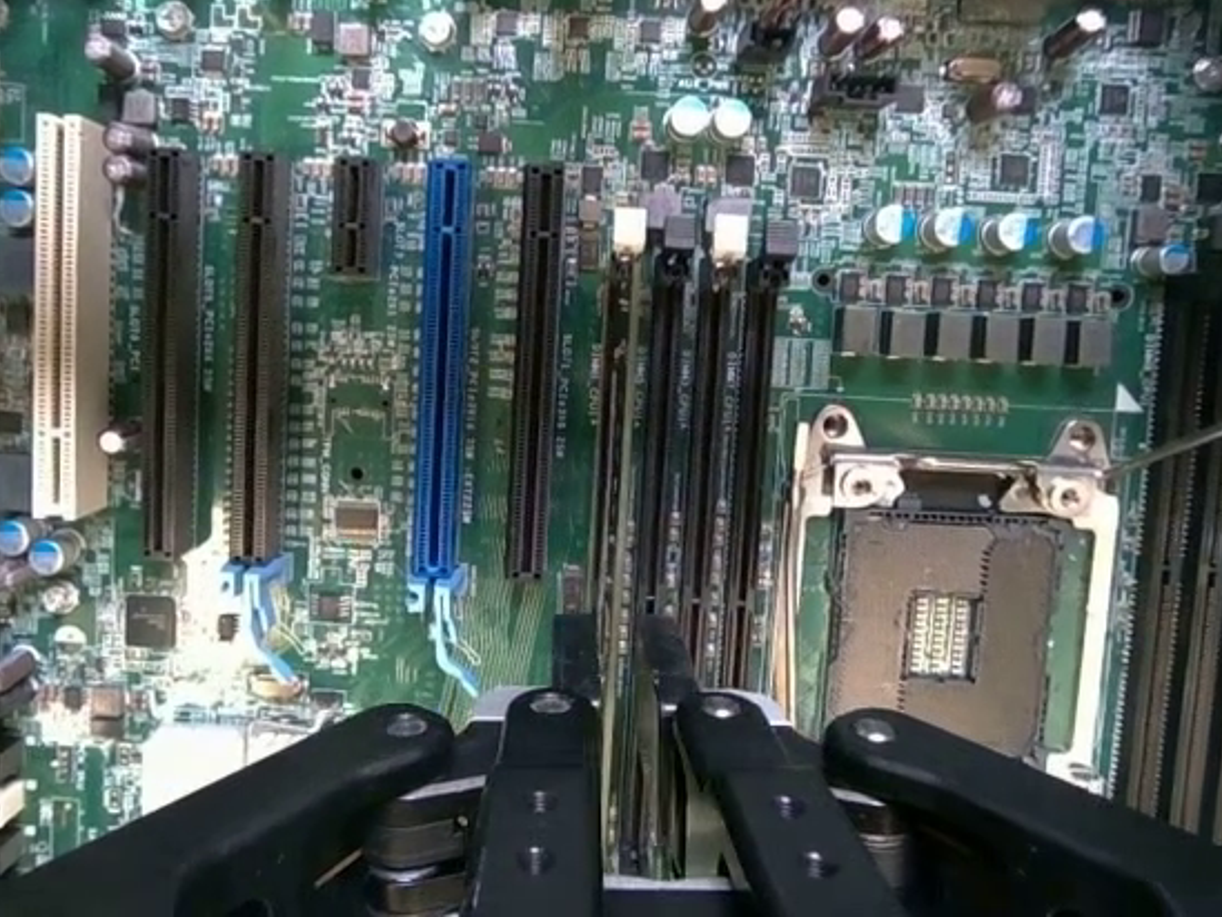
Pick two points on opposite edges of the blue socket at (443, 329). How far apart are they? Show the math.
Real span ≈ 9.1 cm
Edge pixels: (433, 586), (451, 159)
Span in the image = √((451 − 433)² + (586 − 159)²) = 427 px
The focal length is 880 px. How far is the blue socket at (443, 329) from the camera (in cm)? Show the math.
Depth = focal length × real span ÷ span in the image = 880 × 9.1 ÷ 427 = 18.8 cm
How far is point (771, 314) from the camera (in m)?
0.19
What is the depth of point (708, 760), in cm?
9.6
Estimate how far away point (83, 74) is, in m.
0.19
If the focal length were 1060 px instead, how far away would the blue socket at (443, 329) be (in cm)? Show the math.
Depth = focal length × real span ÷ span in the image = 1060 × 9.1 ÷ 427 = 22.6 cm
